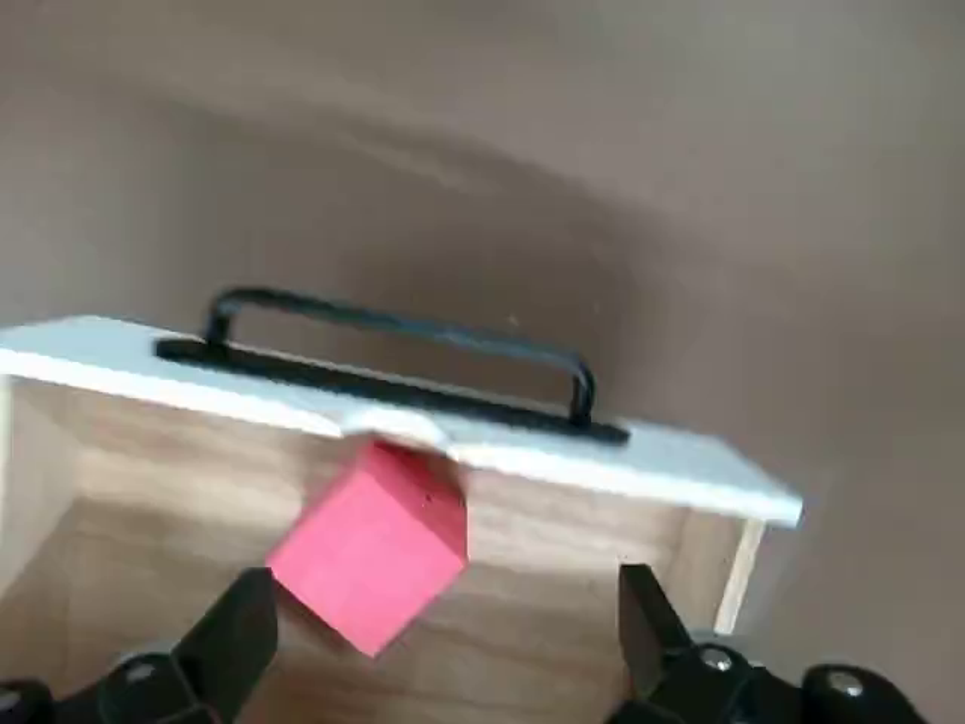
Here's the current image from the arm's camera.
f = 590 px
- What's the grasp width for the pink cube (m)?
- Just about 0.080 m.
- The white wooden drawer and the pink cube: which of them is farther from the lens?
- The white wooden drawer is more distant.
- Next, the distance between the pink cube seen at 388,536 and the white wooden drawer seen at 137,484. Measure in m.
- Estimated: 0.148 m.
